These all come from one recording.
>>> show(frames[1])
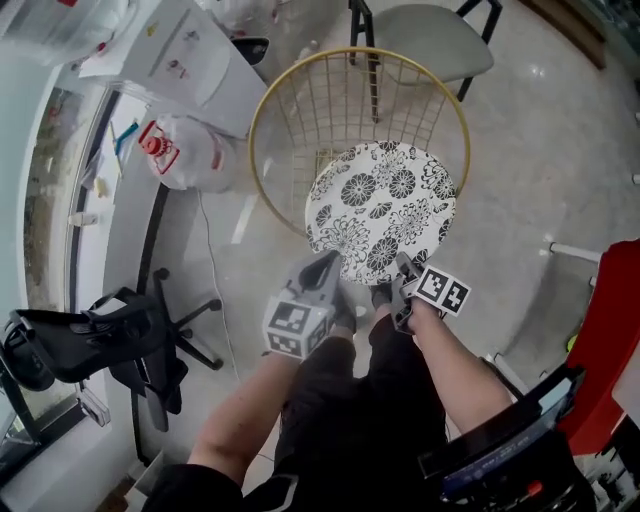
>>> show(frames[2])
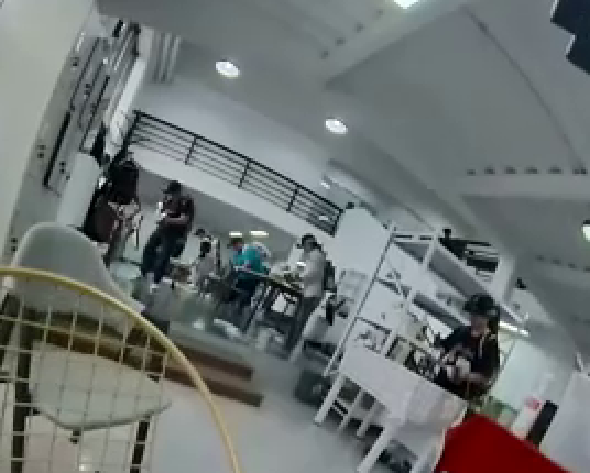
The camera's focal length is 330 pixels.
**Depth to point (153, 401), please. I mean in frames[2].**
Approx. 74 cm

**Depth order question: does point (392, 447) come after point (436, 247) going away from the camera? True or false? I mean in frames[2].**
False

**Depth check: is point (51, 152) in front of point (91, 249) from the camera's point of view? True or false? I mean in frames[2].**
False

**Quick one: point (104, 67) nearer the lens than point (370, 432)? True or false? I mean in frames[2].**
True

